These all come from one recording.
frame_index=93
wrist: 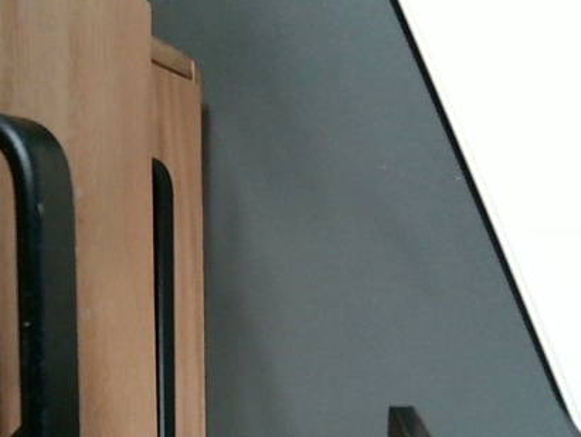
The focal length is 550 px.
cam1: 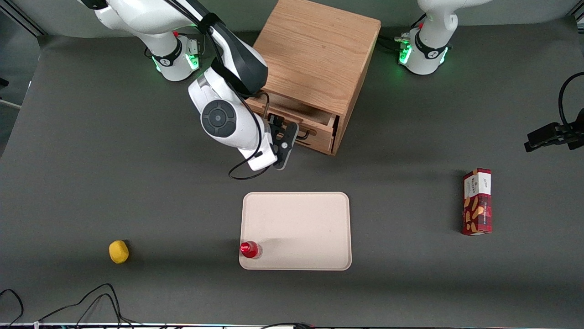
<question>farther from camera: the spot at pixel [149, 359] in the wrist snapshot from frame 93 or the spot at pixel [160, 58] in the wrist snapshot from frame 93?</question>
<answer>The spot at pixel [160, 58] in the wrist snapshot from frame 93.</answer>
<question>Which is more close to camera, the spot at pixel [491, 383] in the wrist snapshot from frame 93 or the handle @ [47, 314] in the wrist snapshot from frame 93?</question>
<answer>The handle @ [47, 314] in the wrist snapshot from frame 93.</answer>
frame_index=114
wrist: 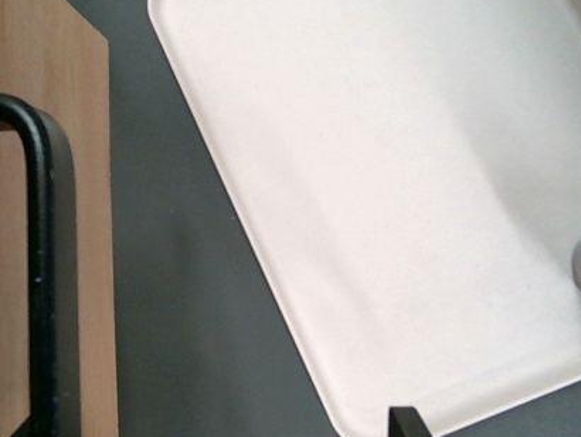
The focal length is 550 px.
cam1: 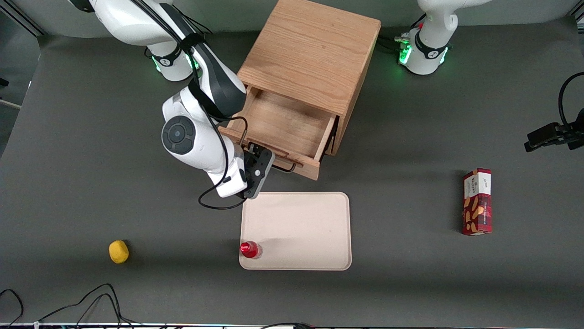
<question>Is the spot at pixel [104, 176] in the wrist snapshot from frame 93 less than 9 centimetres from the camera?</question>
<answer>No.</answer>
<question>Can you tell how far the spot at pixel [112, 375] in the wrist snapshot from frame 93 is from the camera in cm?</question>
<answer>Approximately 21.3 centimetres.</answer>
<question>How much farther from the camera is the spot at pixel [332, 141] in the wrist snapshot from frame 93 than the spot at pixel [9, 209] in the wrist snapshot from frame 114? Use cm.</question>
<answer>20.5 centimetres.</answer>
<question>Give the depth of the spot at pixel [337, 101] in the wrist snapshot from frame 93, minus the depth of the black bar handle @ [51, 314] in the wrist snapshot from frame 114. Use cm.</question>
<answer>25.1 centimetres.</answer>
